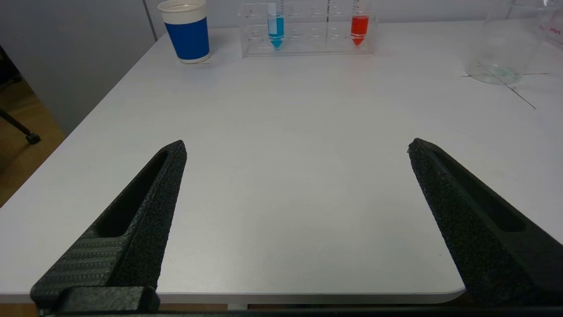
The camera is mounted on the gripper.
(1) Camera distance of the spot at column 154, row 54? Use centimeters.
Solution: around 55.6 cm
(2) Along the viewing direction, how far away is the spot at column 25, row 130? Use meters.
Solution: around 1.523 m
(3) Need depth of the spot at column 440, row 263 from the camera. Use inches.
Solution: around 8.6 in
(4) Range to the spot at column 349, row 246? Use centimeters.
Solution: around 23.4 cm
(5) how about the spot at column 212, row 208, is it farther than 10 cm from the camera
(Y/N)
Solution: Y
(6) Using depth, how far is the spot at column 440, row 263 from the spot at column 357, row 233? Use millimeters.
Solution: around 66 mm
